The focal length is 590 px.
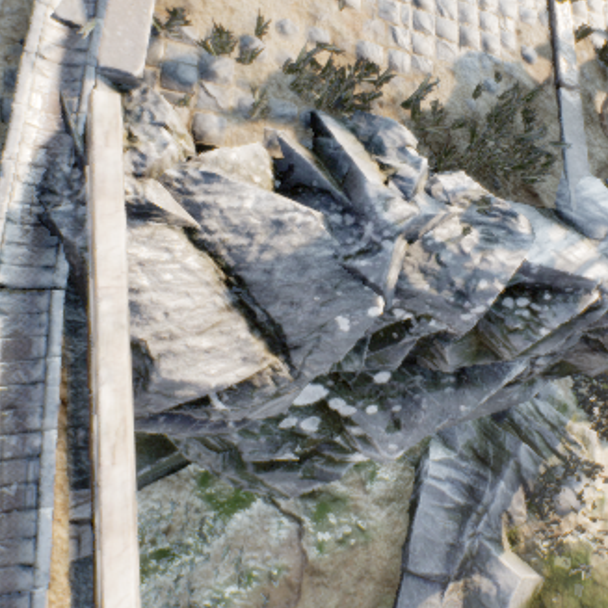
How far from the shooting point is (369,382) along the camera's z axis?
660 cm

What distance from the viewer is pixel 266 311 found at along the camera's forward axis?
4193 mm

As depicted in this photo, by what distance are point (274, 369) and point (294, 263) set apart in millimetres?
742

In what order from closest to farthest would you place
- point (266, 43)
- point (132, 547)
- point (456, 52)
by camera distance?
point (132, 547) < point (266, 43) < point (456, 52)

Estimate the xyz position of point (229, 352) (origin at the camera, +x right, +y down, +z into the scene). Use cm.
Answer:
(-44, 28, 411)

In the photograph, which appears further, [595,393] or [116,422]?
[595,393]

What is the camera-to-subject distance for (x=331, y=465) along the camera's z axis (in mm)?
7604

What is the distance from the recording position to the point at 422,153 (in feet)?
14.6

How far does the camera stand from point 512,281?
485 centimetres

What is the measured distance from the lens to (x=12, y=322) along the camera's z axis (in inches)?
145

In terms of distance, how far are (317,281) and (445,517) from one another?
8.90 metres

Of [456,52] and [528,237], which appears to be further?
[456,52]

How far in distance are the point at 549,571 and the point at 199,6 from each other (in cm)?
1248

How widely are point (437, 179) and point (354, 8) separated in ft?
5.71

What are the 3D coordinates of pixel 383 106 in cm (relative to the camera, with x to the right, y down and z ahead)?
(67, -166, 478)

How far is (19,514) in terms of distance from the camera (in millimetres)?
3582

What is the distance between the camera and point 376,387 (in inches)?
261

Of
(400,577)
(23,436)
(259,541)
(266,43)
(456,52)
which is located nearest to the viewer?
(23,436)

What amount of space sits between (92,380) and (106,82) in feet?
6.36

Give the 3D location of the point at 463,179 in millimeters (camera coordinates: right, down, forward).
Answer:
(1302, -1014, 4593)

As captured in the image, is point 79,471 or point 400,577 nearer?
point 79,471

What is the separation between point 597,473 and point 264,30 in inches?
483

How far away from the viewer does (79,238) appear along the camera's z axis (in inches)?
144
